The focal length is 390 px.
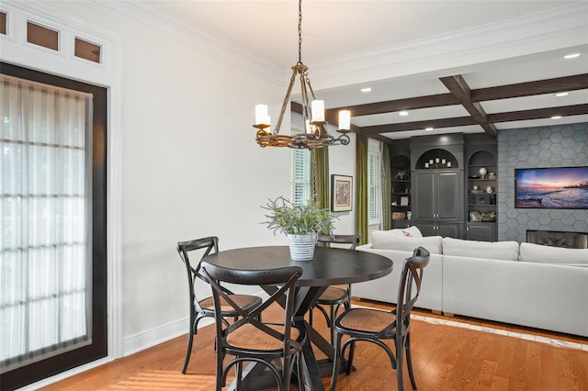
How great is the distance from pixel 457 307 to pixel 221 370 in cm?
298

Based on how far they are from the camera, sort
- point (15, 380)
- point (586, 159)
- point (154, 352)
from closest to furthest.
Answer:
point (15, 380)
point (154, 352)
point (586, 159)

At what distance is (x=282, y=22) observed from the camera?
11.5ft

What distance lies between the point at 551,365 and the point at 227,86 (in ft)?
12.4

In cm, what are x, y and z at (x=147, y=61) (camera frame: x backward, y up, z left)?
(-333, 114, 124)

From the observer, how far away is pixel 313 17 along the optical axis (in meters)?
3.43

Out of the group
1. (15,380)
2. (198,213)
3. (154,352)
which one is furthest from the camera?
(198,213)

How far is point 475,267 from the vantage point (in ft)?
13.3

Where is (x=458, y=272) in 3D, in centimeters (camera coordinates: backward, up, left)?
(-416, -81, -174)

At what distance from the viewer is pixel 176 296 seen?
360cm

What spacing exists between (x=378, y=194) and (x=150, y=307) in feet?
21.8

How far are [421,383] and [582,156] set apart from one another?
6942mm

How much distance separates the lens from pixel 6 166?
8.07 ft

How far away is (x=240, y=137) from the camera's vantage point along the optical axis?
4.32 meters

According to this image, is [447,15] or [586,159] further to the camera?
[586,159]

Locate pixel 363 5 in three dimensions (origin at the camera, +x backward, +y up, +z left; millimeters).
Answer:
(-3201, 1550, -564)

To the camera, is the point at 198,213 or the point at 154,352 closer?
the point at 154,352

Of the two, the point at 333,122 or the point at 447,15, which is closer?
the point at 447,15

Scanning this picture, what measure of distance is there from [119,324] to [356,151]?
5.82 m

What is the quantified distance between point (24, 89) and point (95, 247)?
1.18 meters

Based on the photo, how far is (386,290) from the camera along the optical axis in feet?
15.1

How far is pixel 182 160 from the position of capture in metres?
3.63

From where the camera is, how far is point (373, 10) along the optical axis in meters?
3.29
